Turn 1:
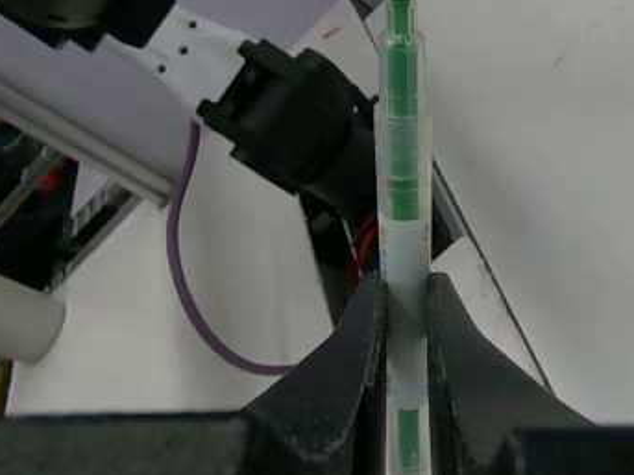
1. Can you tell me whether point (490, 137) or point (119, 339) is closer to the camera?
point (490, 137)
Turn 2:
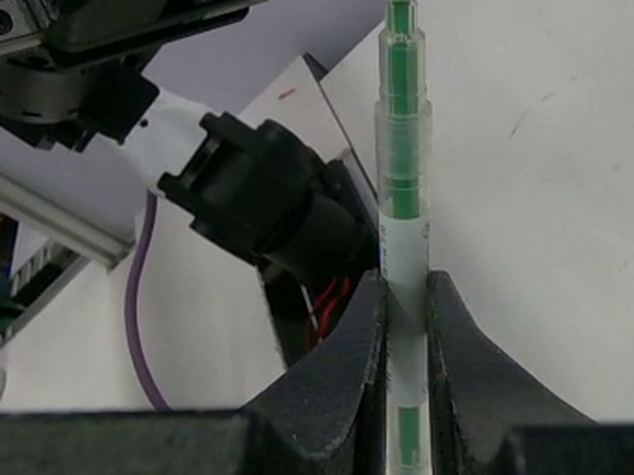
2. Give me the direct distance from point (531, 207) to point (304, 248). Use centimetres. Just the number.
16.0
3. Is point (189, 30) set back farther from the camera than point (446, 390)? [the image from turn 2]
Yes.
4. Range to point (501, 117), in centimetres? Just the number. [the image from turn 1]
50.4
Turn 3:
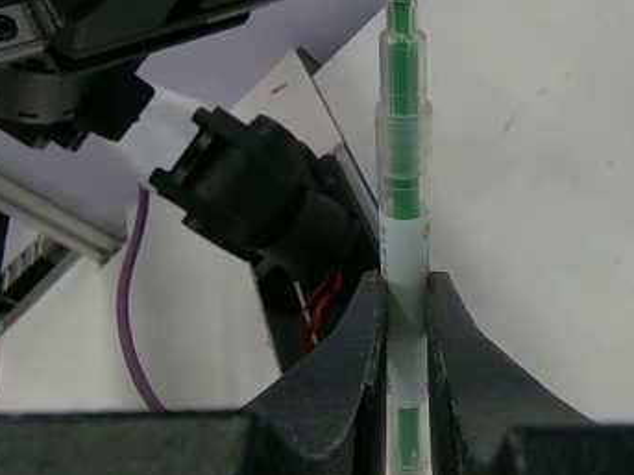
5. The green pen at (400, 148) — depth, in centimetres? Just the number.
12.3
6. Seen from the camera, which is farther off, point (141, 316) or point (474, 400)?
point (141, 316)
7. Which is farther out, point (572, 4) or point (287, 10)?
point (287, 10)
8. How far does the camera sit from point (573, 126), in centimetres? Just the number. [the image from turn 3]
46.3
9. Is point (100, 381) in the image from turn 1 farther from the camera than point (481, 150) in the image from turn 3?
Yes.
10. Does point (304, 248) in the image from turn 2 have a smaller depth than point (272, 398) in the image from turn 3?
No.
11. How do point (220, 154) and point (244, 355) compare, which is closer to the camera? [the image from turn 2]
point (220, 154)
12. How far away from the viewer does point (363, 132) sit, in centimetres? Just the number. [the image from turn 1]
51.5
